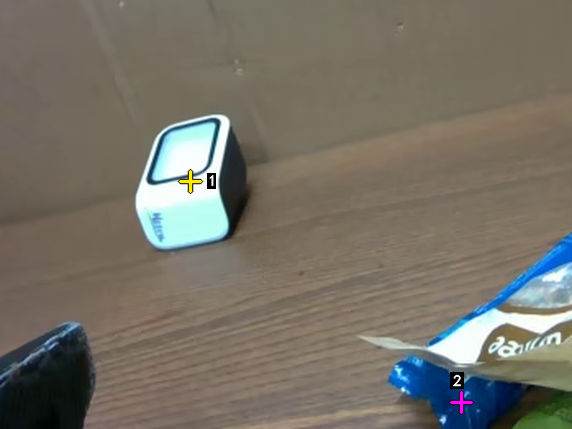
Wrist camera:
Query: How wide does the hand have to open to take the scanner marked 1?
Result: approximately 11.6 cm
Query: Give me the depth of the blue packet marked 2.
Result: approximately 24.8 cm
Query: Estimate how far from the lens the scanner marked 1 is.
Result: approximately 51.2 cm
